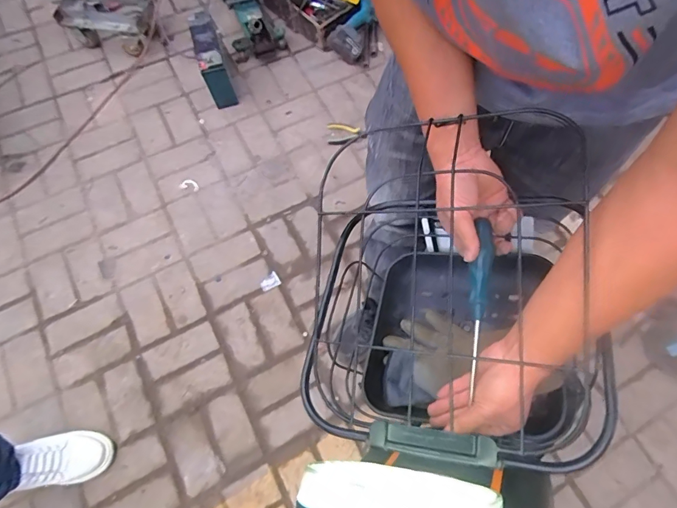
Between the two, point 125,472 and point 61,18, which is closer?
point 125,472

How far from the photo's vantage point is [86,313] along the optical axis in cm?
116.5

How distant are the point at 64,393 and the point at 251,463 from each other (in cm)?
49.5

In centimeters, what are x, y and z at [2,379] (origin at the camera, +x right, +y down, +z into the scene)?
(-81.8, 31.1, 112.5)

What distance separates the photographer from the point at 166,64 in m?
1.489

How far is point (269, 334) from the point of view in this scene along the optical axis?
1120mm

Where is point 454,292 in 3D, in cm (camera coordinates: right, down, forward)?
(17.7, 5.8, 61.4)

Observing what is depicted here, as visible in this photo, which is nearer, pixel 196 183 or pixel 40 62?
pixel 196 183

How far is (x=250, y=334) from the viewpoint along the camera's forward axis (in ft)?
3.730

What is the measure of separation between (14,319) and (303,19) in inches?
47.95

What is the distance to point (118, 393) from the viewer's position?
1086 mm

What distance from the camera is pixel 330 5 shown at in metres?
1.539

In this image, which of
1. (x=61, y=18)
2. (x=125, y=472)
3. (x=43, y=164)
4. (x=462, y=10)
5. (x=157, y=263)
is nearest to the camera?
(x=462, y=10)

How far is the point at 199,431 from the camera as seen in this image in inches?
41.08

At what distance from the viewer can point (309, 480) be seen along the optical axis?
0.305 metres

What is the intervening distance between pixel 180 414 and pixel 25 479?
0.302m

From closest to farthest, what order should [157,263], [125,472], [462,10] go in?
1. [462,10]
2. [125,472]
3. [157,263]

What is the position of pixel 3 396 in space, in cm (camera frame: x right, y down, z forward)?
(-80.4, 34.7, 110.6)

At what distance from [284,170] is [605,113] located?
986 mm

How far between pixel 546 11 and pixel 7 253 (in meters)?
1.403

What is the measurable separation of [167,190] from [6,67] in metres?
0.696

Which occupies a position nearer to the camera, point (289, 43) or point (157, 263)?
point (157, 263)

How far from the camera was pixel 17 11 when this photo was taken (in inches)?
63.21
